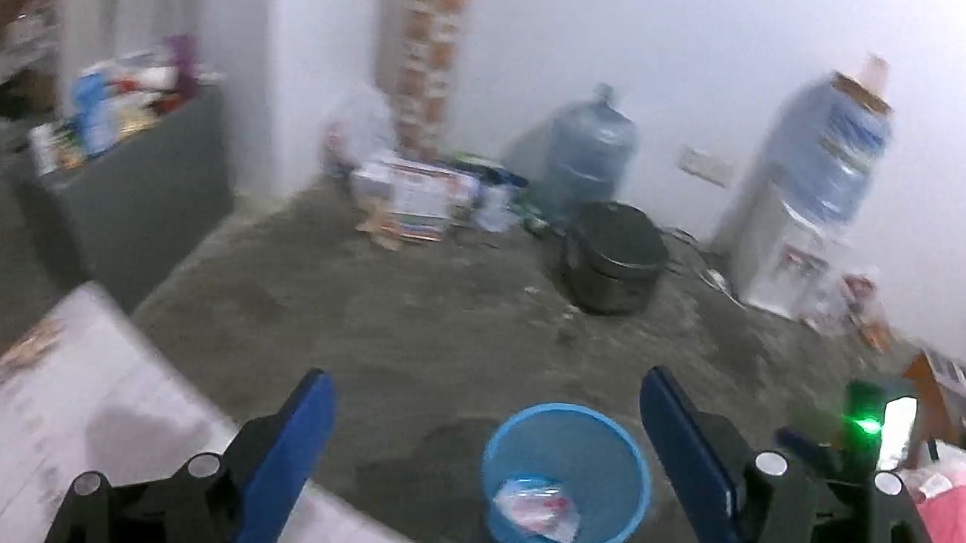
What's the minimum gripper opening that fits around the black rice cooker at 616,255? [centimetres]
27.0 cm
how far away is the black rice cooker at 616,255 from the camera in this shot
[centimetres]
106.6 cm
